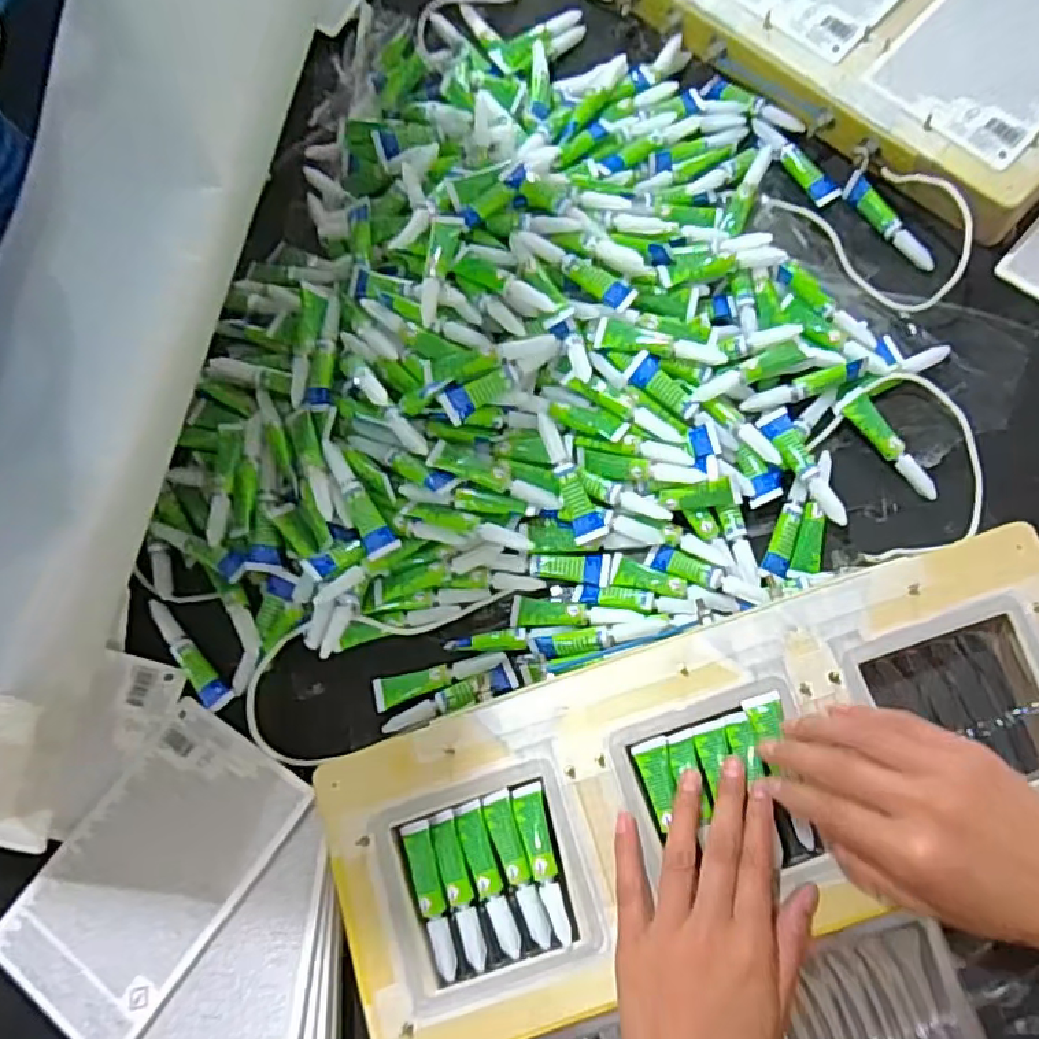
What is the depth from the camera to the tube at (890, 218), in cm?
52.3
